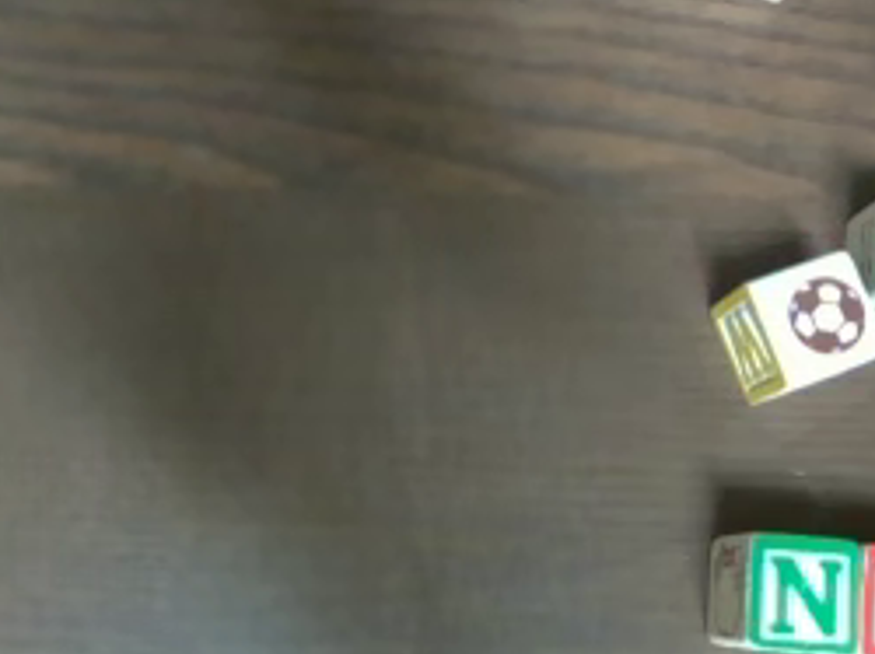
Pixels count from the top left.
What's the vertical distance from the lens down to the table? The lens's height over the table is 31.3 cm.
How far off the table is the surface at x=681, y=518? The surface at x=681, y=518 is 0.0 cm above the table.
